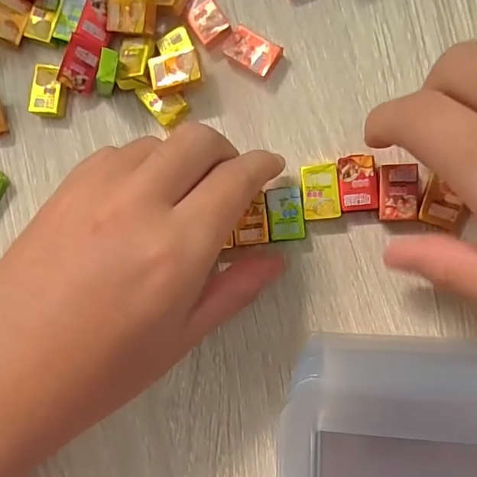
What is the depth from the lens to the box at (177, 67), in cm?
21.8
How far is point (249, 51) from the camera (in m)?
0.214
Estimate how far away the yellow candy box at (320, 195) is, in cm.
21.1
